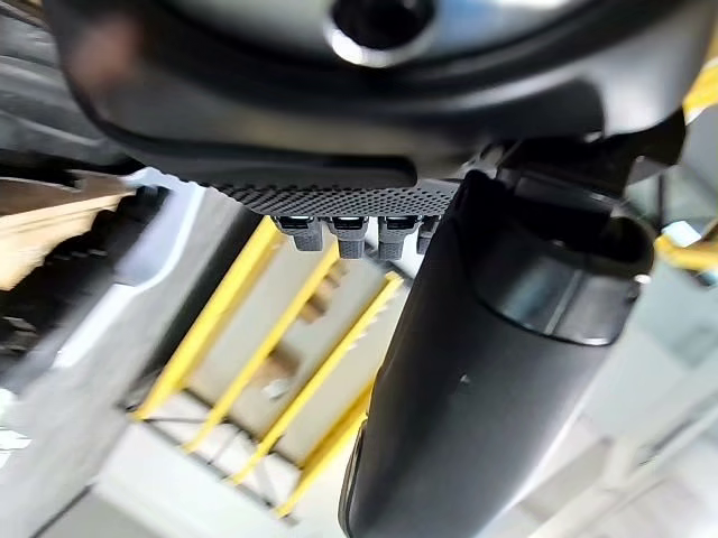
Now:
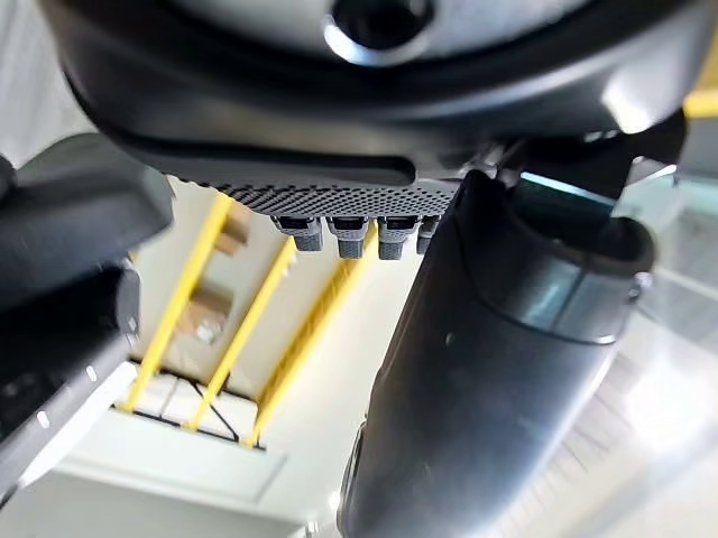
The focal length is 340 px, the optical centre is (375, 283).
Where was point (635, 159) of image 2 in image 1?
on the gripper
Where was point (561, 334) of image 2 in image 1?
on the gripper
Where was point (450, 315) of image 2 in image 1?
on the gripper
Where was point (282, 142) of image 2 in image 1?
on the gripper
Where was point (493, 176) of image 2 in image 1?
on the gripper
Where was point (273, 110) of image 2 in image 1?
on the gripper
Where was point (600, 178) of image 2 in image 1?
on the gripper
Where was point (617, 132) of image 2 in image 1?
on the gripper
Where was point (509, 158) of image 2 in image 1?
on the gripper
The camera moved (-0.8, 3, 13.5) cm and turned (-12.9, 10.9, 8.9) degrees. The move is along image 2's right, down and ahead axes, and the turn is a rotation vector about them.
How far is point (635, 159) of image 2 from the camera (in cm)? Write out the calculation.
In image 1: it moves with the camera, so can't triangulate
Depth by eye: about 5.1 cm
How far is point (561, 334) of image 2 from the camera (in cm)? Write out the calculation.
In image 1: it moves with the camera, so can't triangulate
Depth by eye: about 5.6 cm
